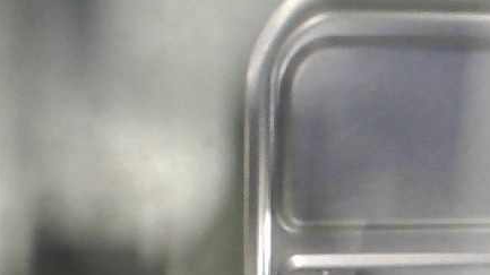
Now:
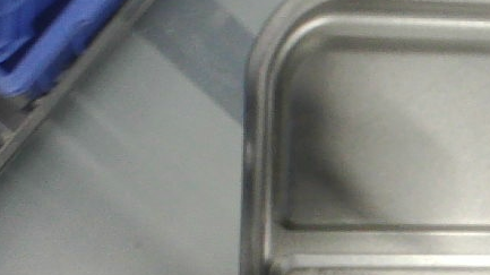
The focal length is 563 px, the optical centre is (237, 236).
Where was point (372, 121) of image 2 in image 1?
[381, 118]
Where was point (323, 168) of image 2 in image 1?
[328, 167]
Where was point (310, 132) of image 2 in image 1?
[314, 132]
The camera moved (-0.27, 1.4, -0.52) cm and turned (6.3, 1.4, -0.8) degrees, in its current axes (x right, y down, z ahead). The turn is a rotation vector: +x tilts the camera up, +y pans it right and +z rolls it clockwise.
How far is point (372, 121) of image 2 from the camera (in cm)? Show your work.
Match in image 1: (381, 118)
Lens distortion: small
Without the rotation = (381, 118) rotated by (-6.3, -1.4, 0.8) degrees = (365, 184)
Parallax in y = 184 - 121 = 63 px
Pixels from centre = 184 - 236 = -52 px
Depth = (focal length * move down - pixels from centre * move ahead) / parallax = (563 * 1.4 - (-52) * (-0.52)) / 63 = (788.2 - 27.04) / 63 = 761.16 / 63 = 12.1 cm
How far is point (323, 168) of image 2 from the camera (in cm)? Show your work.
Match in image 1: (328, 167)
Lens distortion: small
Without the rotation = (328, 167) rotated by (-6.3, -1.4, 0.8) degrees = (314, 231)
Parallax in y = 231 - 168 = 63 px
Pixels from centre = 231 - 236 = -5 px
Depth = (focal length * move down - pixels from centre * move ahead) / parallax = (563 * 1.4 - (-5) * (-0.52)) / 63 = (788.2 - 2.6) / 63 = 785.6 / 63 = 12.5 cm
